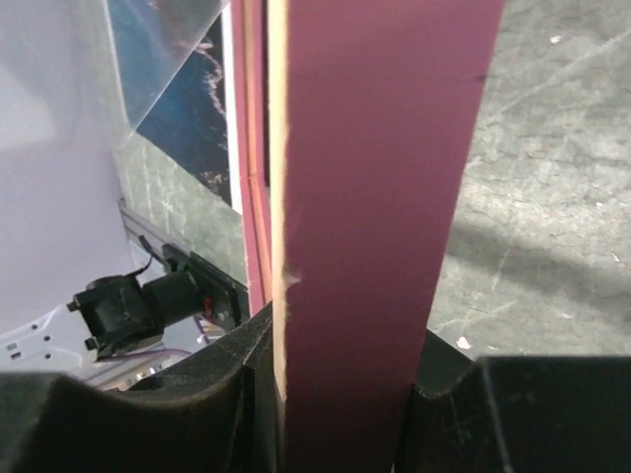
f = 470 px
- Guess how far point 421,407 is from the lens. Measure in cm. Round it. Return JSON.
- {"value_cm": 7}
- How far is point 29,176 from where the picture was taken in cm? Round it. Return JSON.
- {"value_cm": 74}
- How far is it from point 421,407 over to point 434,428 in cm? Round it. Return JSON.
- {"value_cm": 1}
